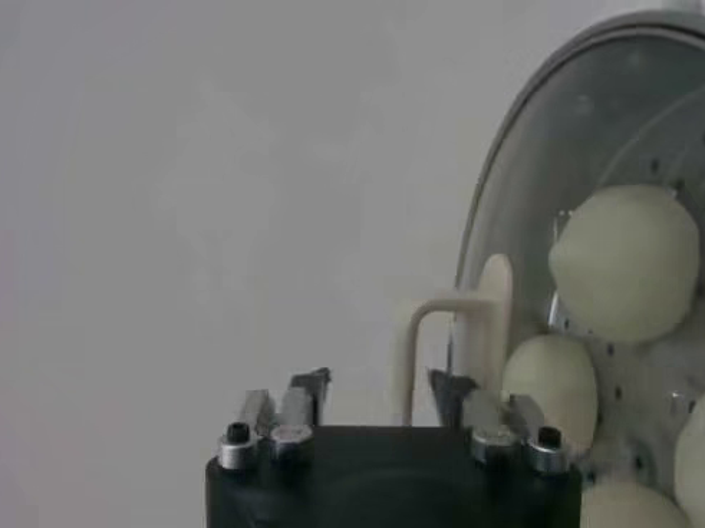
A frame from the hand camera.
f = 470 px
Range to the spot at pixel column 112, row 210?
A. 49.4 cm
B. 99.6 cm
A.
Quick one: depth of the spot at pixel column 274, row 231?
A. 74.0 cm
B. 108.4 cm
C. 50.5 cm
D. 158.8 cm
C.
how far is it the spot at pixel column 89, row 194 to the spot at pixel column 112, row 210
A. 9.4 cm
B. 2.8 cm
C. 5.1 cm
B.
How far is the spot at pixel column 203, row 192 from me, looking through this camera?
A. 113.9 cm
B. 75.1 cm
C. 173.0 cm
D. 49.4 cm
D.
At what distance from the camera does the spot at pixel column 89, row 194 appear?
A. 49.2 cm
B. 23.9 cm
A.
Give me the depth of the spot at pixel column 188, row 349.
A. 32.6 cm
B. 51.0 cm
B.
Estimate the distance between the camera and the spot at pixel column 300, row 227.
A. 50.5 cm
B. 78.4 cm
A.
